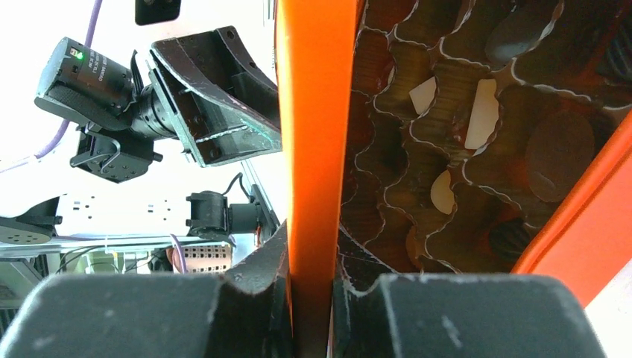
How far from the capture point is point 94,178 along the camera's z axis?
37.8 centimetres

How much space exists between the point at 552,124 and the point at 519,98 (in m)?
0.02

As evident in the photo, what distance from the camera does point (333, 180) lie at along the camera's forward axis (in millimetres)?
67

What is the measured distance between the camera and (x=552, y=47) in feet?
0.40

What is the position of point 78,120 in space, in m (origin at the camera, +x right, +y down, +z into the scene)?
(-0.221, -0.056, 0.300)

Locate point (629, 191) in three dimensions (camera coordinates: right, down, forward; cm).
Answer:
(8.6, 0.3, 8.8)

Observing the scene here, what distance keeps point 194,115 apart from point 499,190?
21.6 centimetres

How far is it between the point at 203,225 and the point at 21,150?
51.6 cm

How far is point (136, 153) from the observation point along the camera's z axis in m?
0.34

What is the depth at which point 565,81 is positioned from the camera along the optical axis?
0.13 m

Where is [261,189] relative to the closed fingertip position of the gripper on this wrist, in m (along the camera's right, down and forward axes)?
(-0.112, 0.002, 0.544)

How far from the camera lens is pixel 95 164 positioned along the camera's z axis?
0.34 m

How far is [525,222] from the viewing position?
0.12 metres

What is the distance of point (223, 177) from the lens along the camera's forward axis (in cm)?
88.3

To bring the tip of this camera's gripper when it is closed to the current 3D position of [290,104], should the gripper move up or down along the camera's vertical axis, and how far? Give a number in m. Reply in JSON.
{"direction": "up", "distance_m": 0.030}

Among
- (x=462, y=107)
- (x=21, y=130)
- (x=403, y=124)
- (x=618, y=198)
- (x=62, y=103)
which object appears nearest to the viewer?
(x=618, y=198)

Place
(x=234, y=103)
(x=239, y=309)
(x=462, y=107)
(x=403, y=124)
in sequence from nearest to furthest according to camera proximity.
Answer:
(x=239, y=309), (x=462, y=107), (x=403, y=124), (x=234, y=103)

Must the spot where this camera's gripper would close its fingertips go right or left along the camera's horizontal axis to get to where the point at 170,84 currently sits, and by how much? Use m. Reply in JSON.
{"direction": "left", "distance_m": 0.107}

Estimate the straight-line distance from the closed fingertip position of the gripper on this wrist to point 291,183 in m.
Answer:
0.08

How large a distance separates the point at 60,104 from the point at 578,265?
36.0 centimetres

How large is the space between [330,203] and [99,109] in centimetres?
30.2

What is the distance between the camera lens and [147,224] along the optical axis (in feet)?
1.82

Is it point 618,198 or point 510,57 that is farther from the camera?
point 510,57

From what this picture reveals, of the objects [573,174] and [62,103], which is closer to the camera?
[573,174]

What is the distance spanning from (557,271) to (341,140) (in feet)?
0.32

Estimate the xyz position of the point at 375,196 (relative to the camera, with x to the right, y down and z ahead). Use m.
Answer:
(0.046, 0.012, 0.245)
